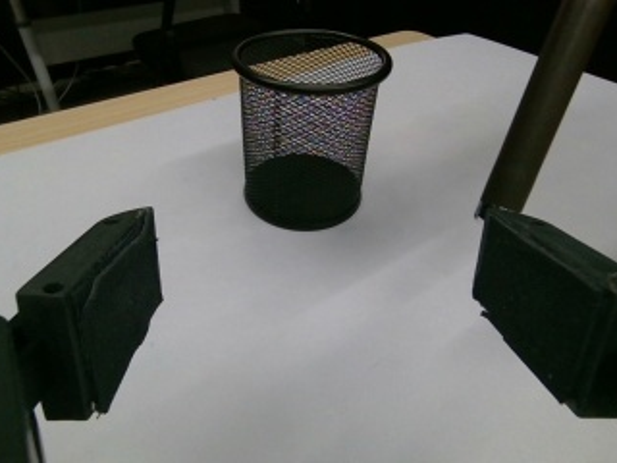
Prompt: Can you tell me which is farther away, the spot at pixel [373, 326] or the spot at pixel [58, 342]? Reply in plain English.
Response: That's the spot at pixel [373, 326].

Prompt: Is the spot at pixel [270, 56] further away from the camera than the spot at pixel [552, 274]? Yes or no?
Response: yes

Prompt: Is the spot at pixel [72, 236] out past 16 inches from the camera? Yes or no?
Response: no

Prompt: Can you tell me whether the spot at pixel [309, 155] or the spot at pixel [70, 367] is closer to the camera? Reply in plain English.
Response: Closer: the spot at pixel [70, 367]

Prompt: What's the spatial distance between the spot at pixel [373, 326] and the spot at pixel [70, 367]? Reply in plain English.
Response: It comes to 6.9 inches.

Prompt: distance from the spot at pixel [552, 274] to the spot at pixel [309, 155]? Reply in plain English.
Response: Around 6.8 inches.

